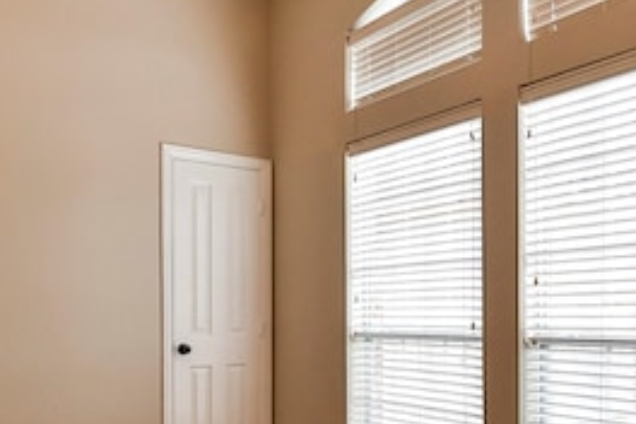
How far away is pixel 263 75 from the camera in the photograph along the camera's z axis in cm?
446

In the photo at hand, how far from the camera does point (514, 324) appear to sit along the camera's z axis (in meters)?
2.81

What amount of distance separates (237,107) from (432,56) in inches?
53.1

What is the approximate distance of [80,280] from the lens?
3.50 meters

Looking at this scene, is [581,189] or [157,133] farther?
[157,133]

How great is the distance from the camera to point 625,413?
95.9 inches

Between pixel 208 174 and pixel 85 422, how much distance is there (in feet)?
5.27

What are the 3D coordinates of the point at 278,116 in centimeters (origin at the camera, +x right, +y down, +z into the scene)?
(-27, -57, 437)

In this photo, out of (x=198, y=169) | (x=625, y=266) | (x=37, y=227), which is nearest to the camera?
(x=625, y=266)

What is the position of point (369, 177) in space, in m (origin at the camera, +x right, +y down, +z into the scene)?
(0.26, -0.16, 3.69)

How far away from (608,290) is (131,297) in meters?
2.39

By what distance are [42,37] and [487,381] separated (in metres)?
2.79

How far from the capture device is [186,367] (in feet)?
12.5

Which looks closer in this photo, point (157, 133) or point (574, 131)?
point (574, 131)

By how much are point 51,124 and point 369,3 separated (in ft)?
5.82

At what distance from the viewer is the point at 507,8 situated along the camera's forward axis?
3040 millimetres

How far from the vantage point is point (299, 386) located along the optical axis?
393cm

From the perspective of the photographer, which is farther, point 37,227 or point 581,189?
point 37,227

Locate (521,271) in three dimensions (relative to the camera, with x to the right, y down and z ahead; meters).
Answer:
(0.83, 0.26, 2.83)

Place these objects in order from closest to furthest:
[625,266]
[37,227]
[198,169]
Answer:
[625,266] → [37,227] → [198,169]

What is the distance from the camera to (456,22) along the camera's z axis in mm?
3325

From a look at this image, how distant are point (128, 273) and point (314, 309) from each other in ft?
3.56

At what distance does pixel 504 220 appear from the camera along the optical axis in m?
2.91
